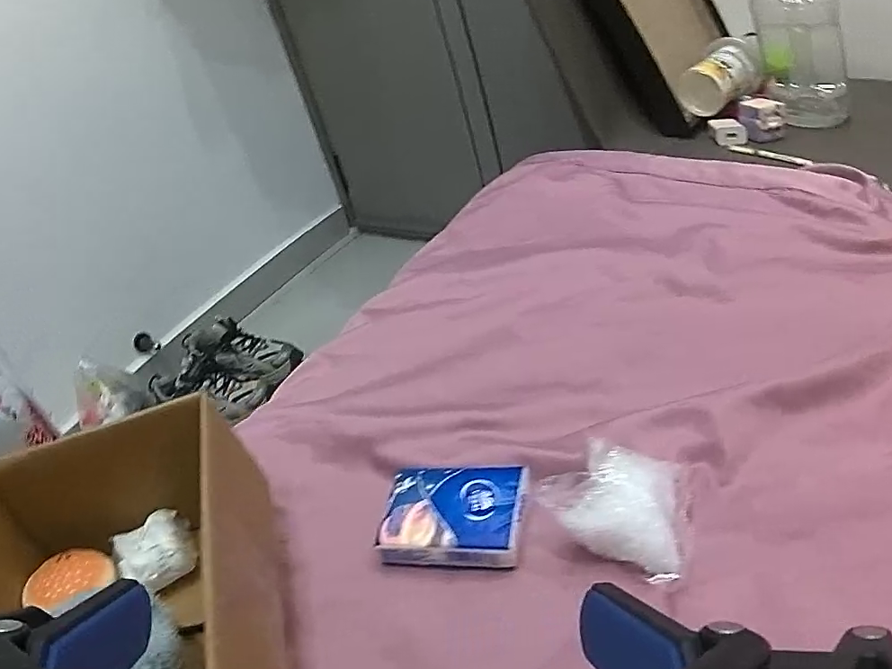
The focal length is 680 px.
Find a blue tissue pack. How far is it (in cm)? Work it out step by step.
Location: (441, 515)
Endpoints: (385, 513), (520, 518)
Span in the image = sqrt((520 - 385)^2 + (518 - 513)^2) = 135 px
Physical span: about 7.1 cm
Depth = focal length * physical span / span in the image = 680 * 7.1 / 135 = 35.8 cm
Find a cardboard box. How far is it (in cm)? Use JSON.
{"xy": [86, 486], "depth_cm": 35.9}
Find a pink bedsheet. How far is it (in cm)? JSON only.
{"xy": [846, 357], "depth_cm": 31.8}
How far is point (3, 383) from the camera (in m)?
1.258
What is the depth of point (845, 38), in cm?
68.3
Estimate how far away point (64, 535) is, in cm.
38.0
